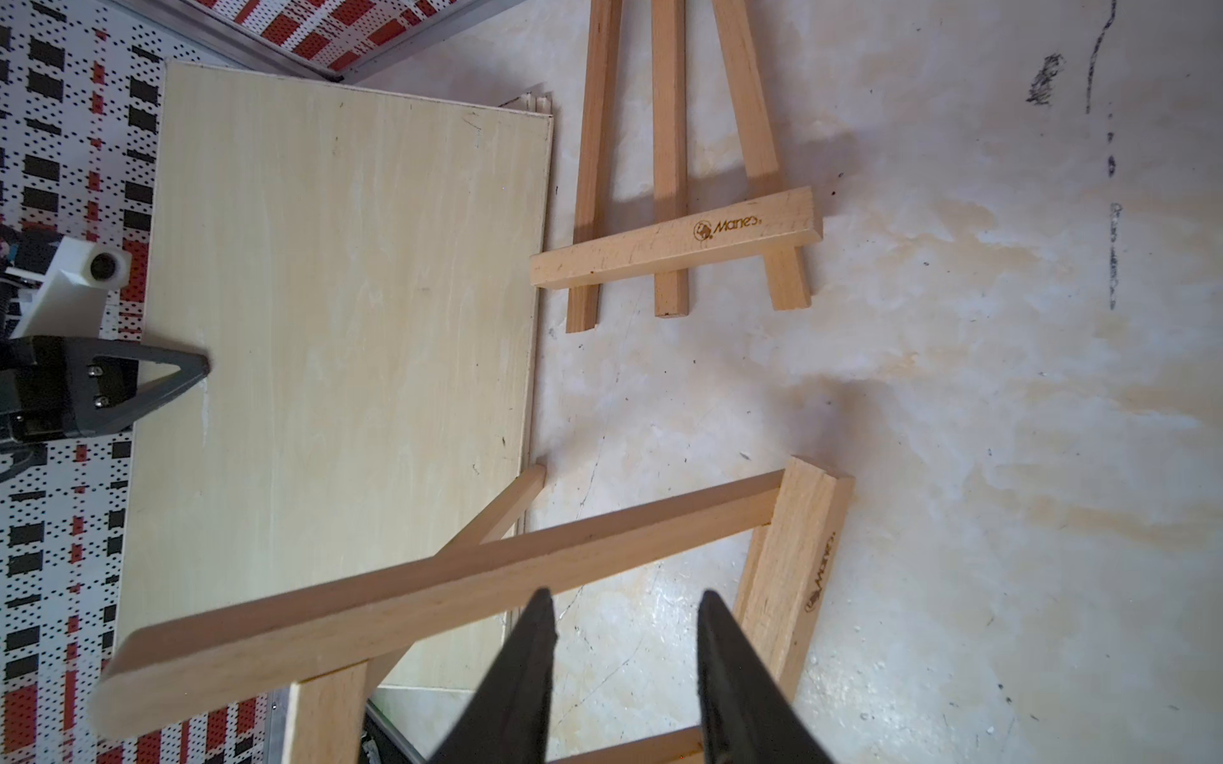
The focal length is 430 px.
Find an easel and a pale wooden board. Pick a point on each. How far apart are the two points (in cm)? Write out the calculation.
Easel: at (320, 640), depth ~ 11.4 cm
Pale wooden board: at (350, 213), depth ~ 34.6 cm
Gap in the image plane ~ 23.2 cm
Depth gap = 34.6 - 11.4 = 23.2 cm
Total distance = sqrt(gap in the image plane**2 + depth gap**2) = sqrt(23.2**2 + 23.2**2) = 32.8 cm
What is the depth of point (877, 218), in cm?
23.3
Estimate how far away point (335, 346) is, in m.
0.35
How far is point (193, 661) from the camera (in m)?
0.10
